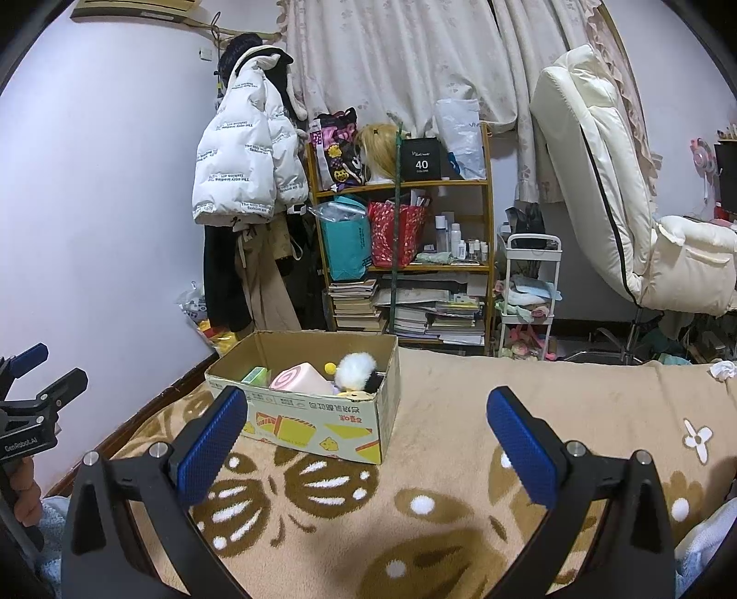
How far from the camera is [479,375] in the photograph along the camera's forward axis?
460 mm

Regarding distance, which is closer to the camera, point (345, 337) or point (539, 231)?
point (345, 337)

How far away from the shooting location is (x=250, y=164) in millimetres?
782

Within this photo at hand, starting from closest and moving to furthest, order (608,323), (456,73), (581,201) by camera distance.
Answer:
(581,201) → (456,73) → (608,323)

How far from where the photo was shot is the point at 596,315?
43.88 inches

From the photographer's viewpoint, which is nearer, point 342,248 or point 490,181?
point 490,181

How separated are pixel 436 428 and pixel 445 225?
88.6 cm

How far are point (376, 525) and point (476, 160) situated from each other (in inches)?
41.54

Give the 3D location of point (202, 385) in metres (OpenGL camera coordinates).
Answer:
(-0.356, -0.172, -0.524)

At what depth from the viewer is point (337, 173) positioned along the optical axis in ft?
3.336

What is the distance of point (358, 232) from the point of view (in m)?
1.047

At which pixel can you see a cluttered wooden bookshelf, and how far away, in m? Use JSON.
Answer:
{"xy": [406, 258], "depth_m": 1.077}

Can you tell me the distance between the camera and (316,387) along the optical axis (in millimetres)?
317

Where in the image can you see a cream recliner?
(613, 198)

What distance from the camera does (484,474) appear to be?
27.7 cm

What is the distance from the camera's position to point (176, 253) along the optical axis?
105.7 cm

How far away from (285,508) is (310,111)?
1.418 meters

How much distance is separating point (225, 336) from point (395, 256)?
0.796 metres

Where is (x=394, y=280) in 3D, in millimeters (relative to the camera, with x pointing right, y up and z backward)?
(99, 90, -1019)
